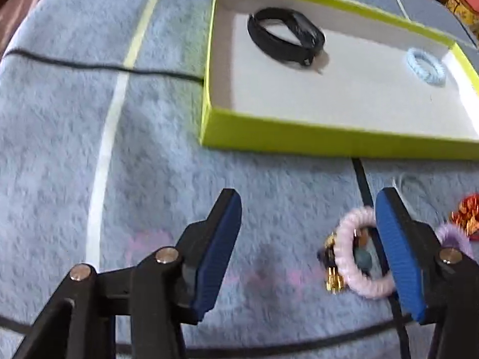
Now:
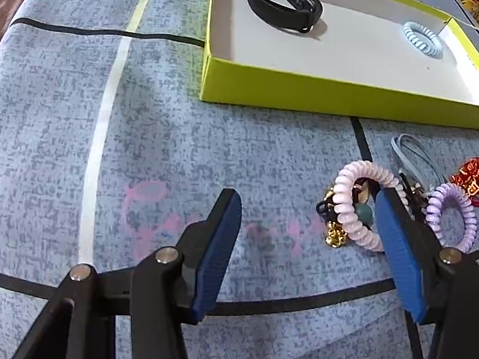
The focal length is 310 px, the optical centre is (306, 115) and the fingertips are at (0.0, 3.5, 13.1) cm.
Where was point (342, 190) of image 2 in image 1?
[343, 242]
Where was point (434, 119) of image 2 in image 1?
[436, 155]
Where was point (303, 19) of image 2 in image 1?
[305, 53]
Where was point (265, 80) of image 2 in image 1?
[266, 130]
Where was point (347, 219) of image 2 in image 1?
[347, 270]
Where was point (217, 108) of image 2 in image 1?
[218, 154]
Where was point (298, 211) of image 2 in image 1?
[299, 259]
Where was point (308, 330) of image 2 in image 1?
out of view
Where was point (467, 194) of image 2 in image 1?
[465, 233]
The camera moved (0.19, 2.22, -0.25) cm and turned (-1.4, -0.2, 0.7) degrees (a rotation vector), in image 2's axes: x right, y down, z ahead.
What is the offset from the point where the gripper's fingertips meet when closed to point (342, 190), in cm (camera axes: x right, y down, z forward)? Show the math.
Same point in image 1: (343, 242)
Lens distortion: too large to triangulate
Depth ≈ 14.6 cm
Right of the camera ≈ 1.7 cm
Down from the camera ≈ 3.7 cm
From the fingertips = (right, down, depth) − fingertips = (1.7, 3.7, 14.6) − (0.0, 3.5, 13.1) = (1.7, 0.2, 1.5) cm
Between the fingers? maybe
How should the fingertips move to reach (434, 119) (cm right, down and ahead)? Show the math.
Same point in image 1: (436, 155)
Lens distortion: too large to triangulate
Depth ≈ 23.0 cm
Right of the camera ≈ 10.1 cm
Down from the camera ≈ 0.3 cm
From the fingertips = (right, down, depth) − fingertips = (10.1, 0.3, 23.0) − (0.0, 3.5, 13.1) = (10.1, -3.2, 9.9) cm
Between the fingers? no
